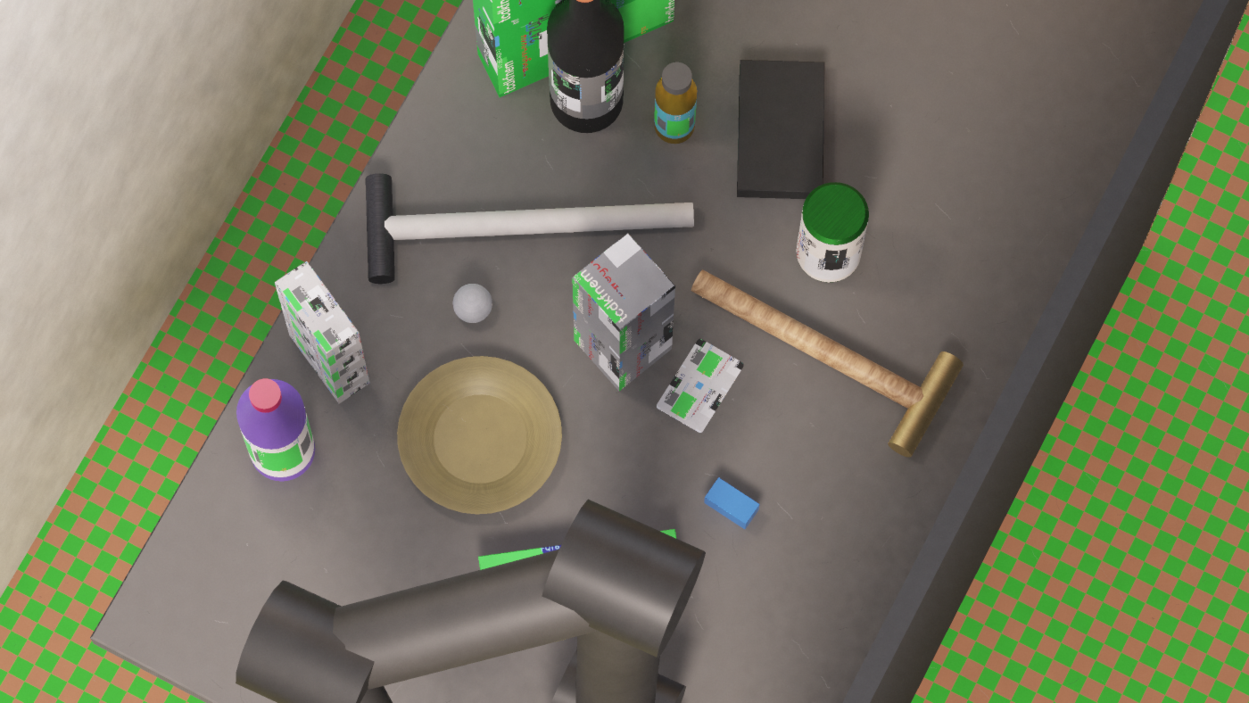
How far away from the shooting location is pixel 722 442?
3.518 meters

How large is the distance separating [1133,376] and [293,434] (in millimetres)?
1411

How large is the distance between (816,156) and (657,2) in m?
0.226

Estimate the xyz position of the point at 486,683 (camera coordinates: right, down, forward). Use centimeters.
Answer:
(-13.5, 32.6, 344.1)

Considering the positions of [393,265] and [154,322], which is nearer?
[393,265]

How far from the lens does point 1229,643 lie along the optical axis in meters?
4.309

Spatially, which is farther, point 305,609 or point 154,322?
point 154,322

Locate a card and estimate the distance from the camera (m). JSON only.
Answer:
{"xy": [699, 385], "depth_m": 3.535}

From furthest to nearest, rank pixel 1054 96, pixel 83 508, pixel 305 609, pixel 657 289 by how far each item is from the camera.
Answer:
pixel 83 508 → pixel 1054 96 → pixel 657 289 → pixel 305 609

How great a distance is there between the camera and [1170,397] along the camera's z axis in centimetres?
440.5

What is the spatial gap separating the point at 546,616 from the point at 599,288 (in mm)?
544

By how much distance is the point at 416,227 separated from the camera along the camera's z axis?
11.680 feet

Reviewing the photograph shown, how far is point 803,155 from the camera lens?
3588 millimetres

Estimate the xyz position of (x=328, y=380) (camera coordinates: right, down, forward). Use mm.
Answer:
(-294, 29, 3484)

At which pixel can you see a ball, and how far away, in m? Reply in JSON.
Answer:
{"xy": [472, 303], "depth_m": 3.520}

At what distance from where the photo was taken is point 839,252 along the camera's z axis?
347.8 centimetres

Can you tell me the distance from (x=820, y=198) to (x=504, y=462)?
41.0 cm

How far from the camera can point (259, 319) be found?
4.431m

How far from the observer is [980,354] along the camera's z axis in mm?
3547
